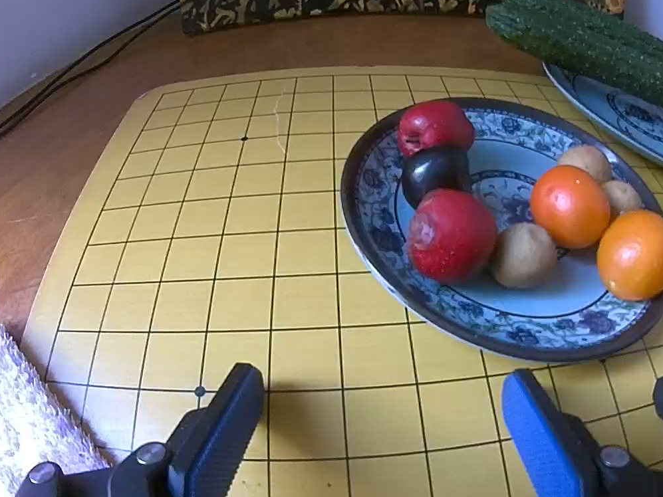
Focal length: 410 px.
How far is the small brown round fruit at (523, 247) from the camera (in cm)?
13.7
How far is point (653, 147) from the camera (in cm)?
21.3
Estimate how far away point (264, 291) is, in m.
0.14
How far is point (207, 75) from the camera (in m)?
0.25
